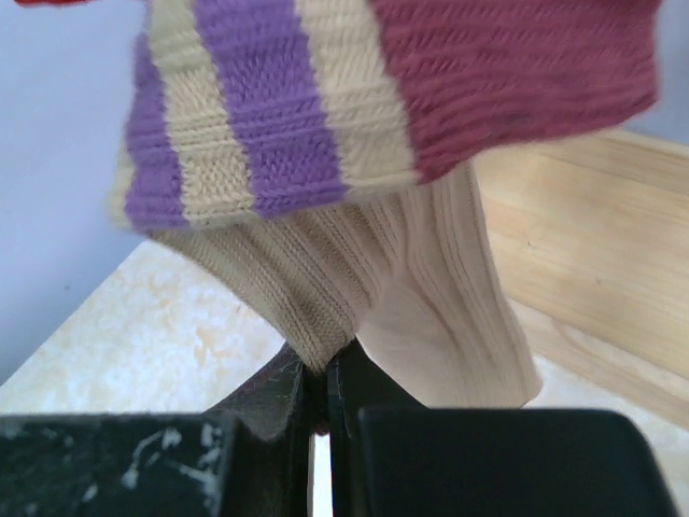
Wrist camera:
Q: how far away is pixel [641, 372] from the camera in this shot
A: 34.2 centimetres
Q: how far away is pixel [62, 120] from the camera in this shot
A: 55.2 centimetres
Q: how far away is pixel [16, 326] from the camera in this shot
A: 61.0 centimetres
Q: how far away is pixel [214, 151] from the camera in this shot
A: 7.4 centimetres
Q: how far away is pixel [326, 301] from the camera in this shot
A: 10.3 centimetres
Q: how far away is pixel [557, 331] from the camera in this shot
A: 37.4 centimetres
